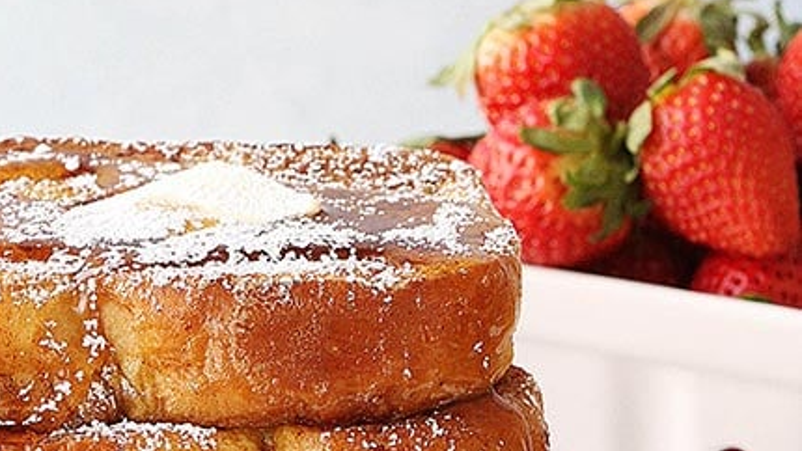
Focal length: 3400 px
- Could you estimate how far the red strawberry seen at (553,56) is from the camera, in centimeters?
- 74.7 cm.
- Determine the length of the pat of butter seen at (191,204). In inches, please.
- 1.6 in.
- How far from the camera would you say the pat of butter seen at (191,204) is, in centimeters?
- 56.8 cm.
